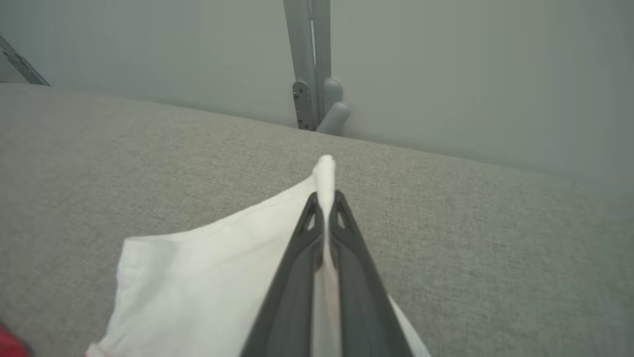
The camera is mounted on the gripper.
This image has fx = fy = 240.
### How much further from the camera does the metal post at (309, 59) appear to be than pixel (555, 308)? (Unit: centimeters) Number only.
29.1

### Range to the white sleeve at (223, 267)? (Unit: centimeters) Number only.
13.4

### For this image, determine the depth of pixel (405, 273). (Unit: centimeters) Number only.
12.3

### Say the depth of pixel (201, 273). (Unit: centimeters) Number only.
13.3

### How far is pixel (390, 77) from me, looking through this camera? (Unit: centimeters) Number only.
38.6

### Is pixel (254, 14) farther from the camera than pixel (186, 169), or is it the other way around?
pixel (254, 14)

